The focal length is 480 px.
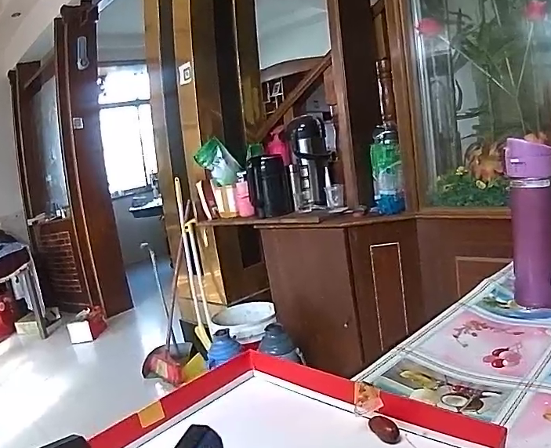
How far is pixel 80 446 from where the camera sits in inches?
6.14

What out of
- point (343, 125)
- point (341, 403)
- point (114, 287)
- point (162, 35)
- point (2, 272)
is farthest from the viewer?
point (114, 287)

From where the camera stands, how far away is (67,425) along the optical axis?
196.7 centimetres

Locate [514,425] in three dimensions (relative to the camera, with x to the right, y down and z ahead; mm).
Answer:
(188, 160, 327)

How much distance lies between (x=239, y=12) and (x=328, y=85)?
77.0 cm

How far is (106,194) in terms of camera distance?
3671 mm

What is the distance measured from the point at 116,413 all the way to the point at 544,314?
199.5cm

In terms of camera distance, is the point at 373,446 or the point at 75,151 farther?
the point at 75,151

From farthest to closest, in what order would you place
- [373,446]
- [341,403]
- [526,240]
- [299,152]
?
[299,152], [526,240], [341,403], [373,446]

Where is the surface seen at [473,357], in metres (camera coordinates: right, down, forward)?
(0.205, 0.139, 0.462)

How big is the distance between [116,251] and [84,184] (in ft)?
1.929

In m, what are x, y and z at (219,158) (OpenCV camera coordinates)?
(-0.248, -0.284, 2.069)

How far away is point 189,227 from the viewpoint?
2.232 m

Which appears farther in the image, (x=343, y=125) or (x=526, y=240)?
(x=343, y=125)

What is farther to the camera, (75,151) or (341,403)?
(75,151)

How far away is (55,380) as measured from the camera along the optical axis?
2.530 metres

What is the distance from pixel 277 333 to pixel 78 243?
249.9 cm

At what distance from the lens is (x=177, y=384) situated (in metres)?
2.223

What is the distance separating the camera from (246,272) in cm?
233.7

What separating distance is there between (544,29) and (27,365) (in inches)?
131.08

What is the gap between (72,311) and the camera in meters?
3.962

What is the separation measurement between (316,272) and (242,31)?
1329mm

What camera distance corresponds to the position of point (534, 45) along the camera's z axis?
1.274 m
